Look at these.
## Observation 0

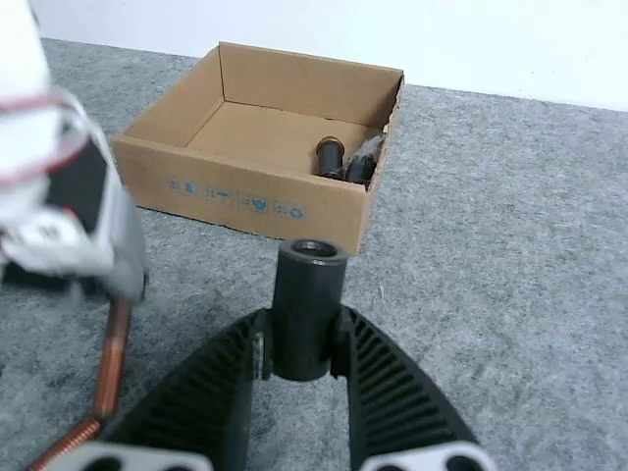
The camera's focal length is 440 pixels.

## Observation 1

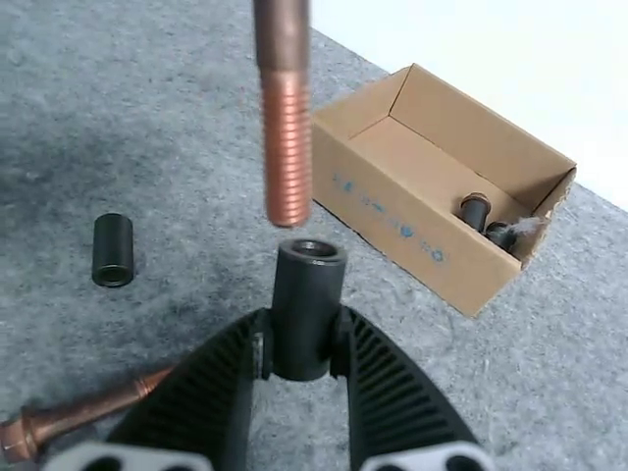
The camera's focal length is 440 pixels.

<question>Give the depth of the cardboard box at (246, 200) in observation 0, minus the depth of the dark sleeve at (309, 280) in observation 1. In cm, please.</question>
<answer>15.0 centimetres.</answer>
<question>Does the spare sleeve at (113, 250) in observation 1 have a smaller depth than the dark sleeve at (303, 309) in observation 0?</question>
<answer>No.</answer>
